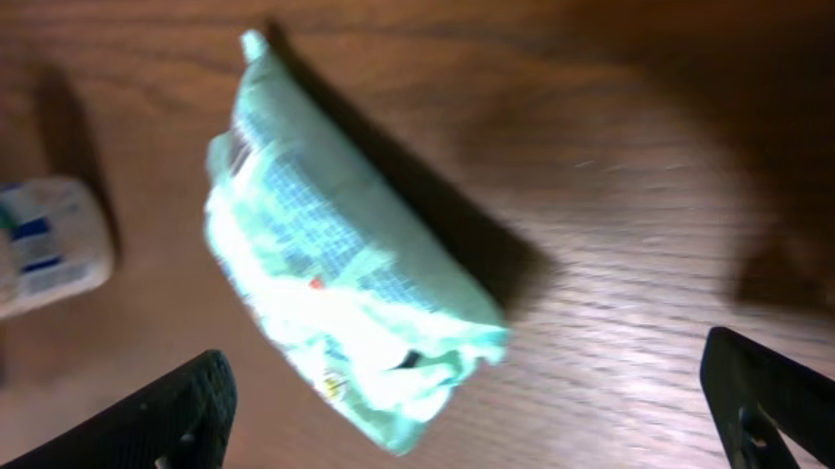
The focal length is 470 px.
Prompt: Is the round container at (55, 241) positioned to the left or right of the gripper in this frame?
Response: Left

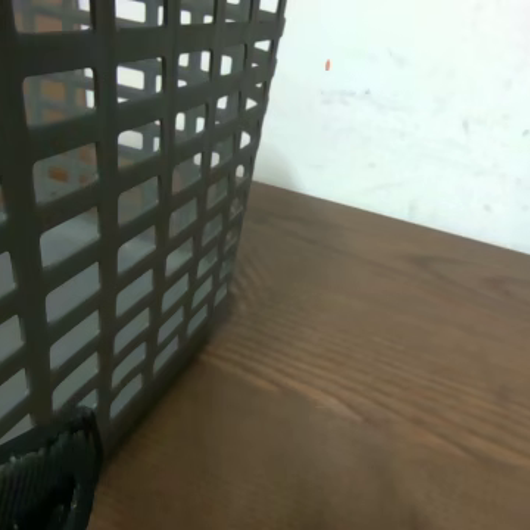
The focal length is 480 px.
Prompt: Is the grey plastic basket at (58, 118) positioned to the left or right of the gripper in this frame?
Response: Left

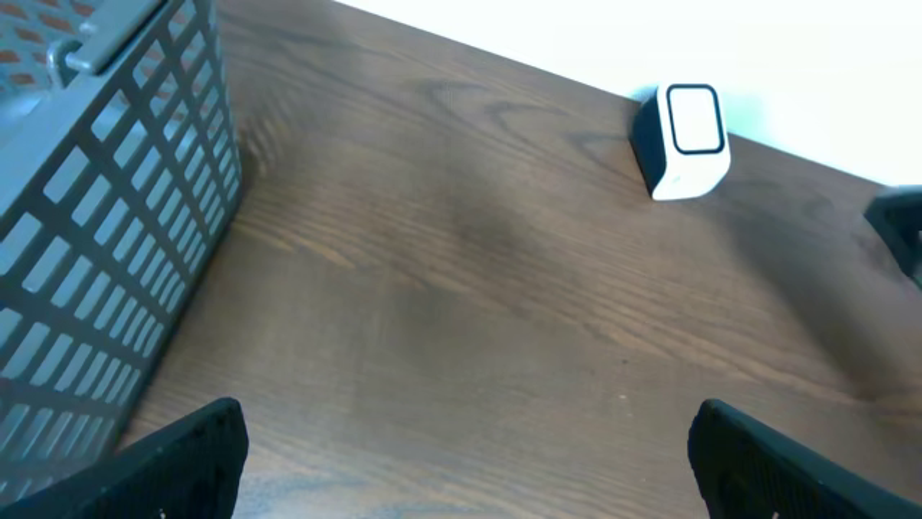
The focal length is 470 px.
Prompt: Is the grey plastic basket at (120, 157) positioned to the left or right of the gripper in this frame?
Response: Left

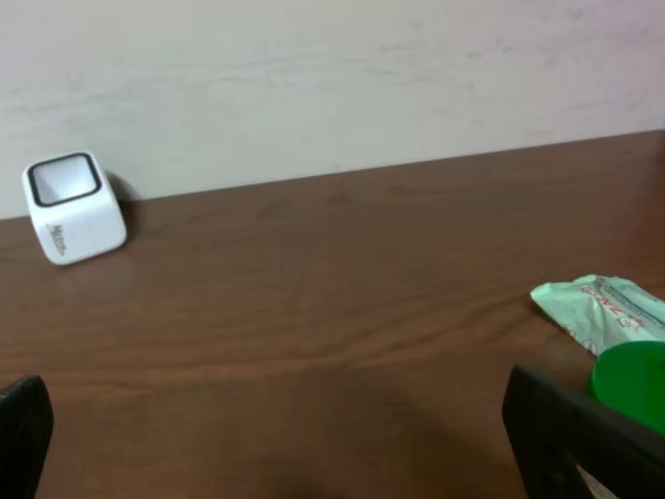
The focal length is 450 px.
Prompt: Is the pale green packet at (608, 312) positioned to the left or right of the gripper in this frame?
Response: Right

